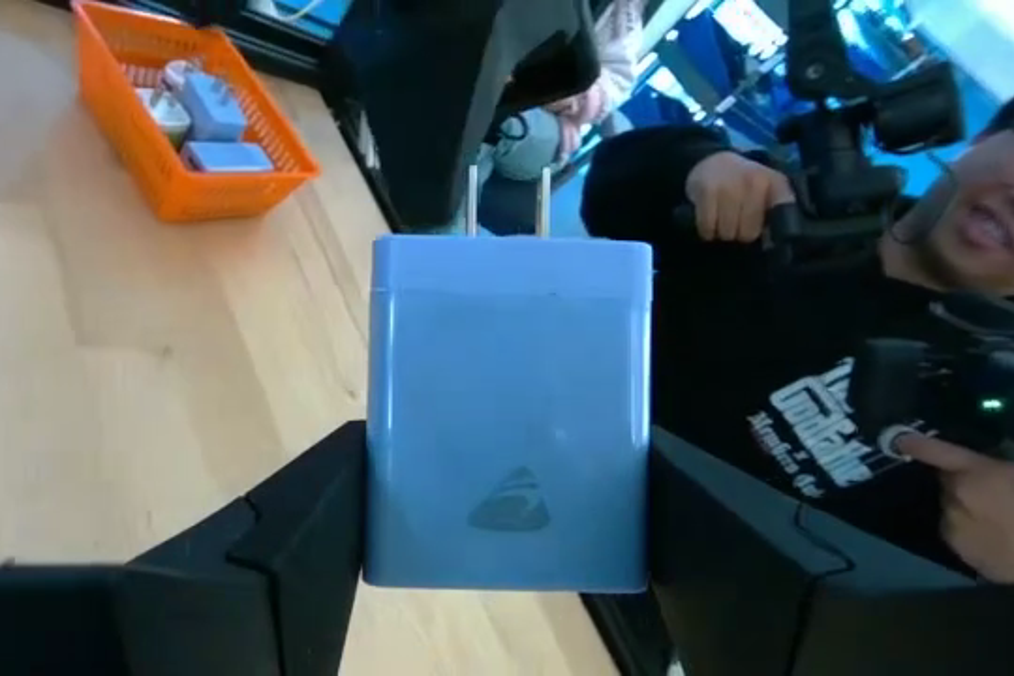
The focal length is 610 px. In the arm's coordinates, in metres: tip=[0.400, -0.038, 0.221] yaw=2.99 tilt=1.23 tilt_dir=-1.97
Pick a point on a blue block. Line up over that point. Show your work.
Blue block: at (511, 414)
Spot straight below the gripper: (497, 450)
Gap right in the picture ≈ -0.008 m (measured parallel to the ground, though from here the point appears right of the landing spot)
Gap up in the picture ≈ -0.004 m
Picture right, in the arm's axes = (cos(yaw), sin(yaw)) = (cos(2.99), sin(2.99)) = (-0.989, 0.151)
Picture up, in the arm's axes = (-sin(yaw), cos(yaw)) = (-0.151, -0.989)
Move = gap right · picture right + gap up · picture up = -0.008 · (-0.989, 0.151) + (-0.004) · (-0.151, -0.989) = (0.009, 0.003) m
Target = tip + move = (0.400, -0.038) + (0.009, 0.003) = (0.409, -0.035) m
Distance to move = √(0.009² + 0.003²) = 0.009 m
Lined up already (within 0.02 m)? 0.009 < 0.02, so yes
